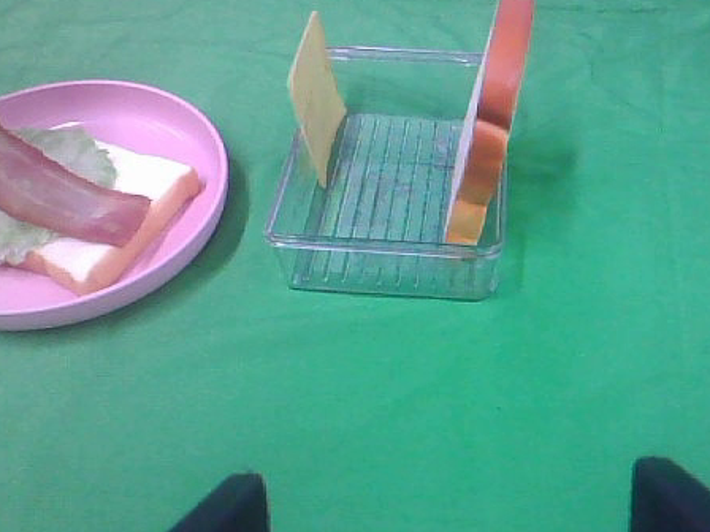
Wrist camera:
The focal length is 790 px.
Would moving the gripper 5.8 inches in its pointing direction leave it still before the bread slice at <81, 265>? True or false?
true
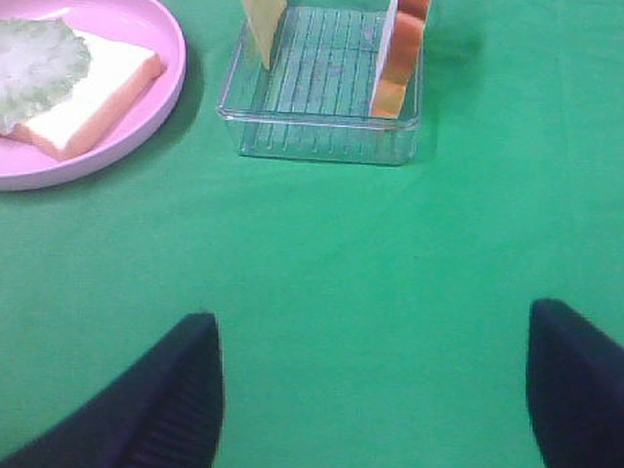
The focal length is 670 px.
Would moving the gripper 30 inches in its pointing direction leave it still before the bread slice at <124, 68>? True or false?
false
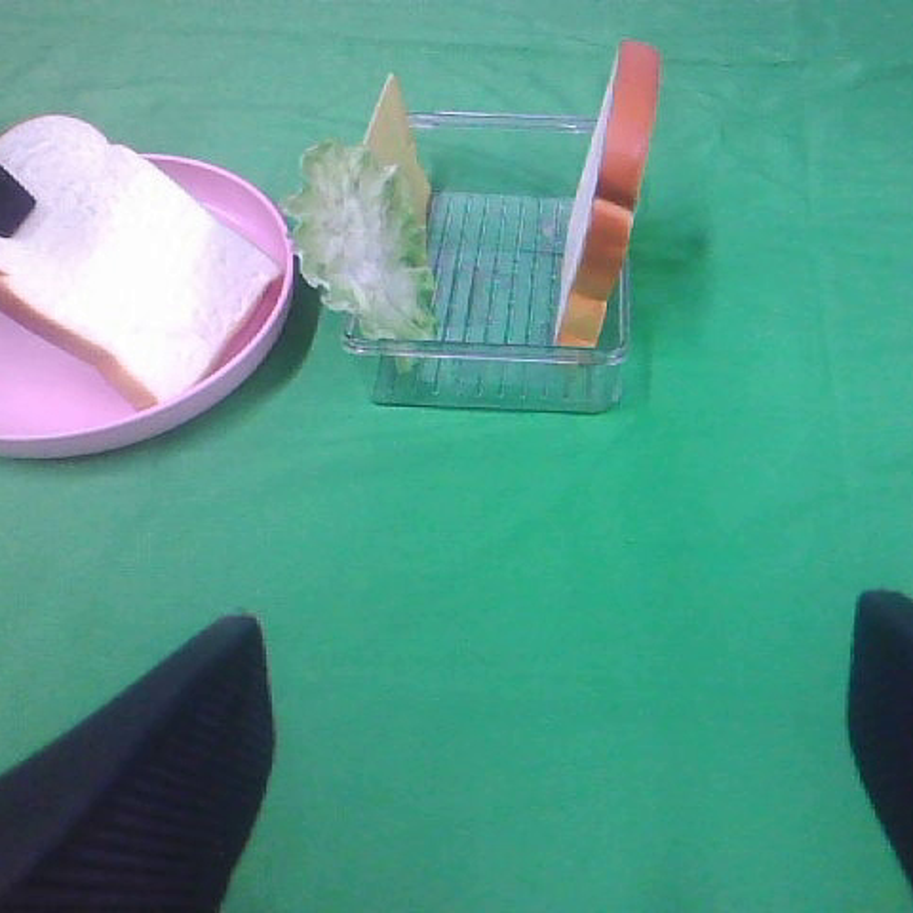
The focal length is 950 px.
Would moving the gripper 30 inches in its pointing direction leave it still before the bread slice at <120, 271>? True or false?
false
